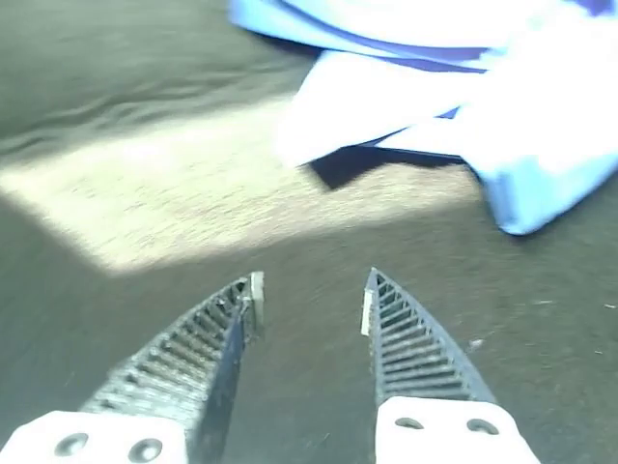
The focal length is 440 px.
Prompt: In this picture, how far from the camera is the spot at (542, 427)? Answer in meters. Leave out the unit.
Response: 0.207

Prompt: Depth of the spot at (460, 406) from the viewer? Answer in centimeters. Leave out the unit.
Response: 8.0

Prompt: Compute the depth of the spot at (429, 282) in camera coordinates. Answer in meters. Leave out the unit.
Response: 0.207

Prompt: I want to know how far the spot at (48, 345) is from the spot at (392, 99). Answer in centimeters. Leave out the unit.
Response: 20.7

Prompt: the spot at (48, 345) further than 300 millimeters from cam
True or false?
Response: False.

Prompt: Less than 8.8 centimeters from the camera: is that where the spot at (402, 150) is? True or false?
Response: False.

